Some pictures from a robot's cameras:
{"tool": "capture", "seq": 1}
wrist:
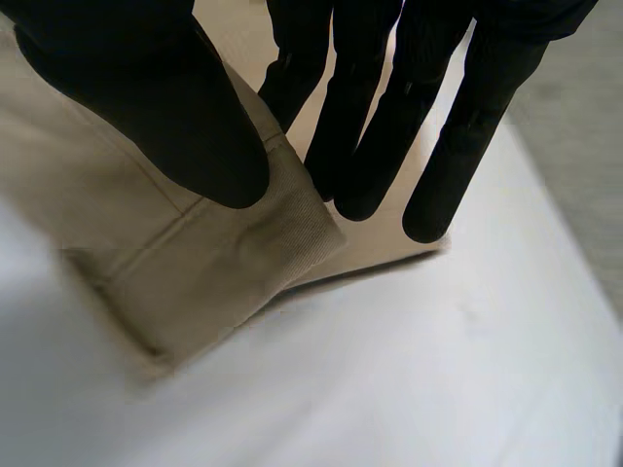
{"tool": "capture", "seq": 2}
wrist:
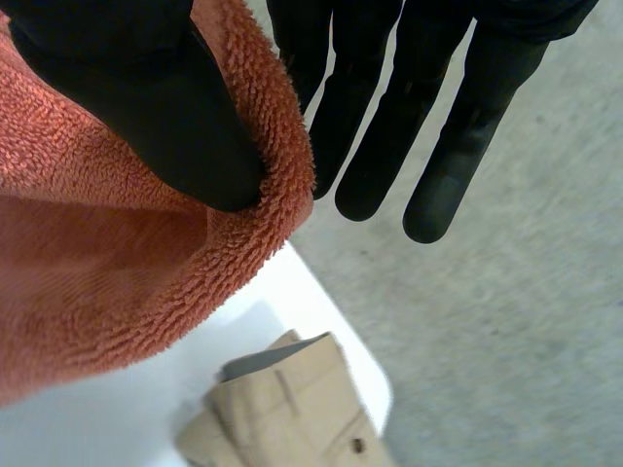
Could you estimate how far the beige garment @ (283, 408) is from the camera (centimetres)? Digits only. 36.3
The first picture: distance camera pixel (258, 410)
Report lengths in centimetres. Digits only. 21.3
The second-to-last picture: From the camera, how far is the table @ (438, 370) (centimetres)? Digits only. 31.1
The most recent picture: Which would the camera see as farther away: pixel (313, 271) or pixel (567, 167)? pixel (313, 271)
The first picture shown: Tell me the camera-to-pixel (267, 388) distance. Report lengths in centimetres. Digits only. 22.1
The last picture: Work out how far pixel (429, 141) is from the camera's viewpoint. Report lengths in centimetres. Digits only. 60.9
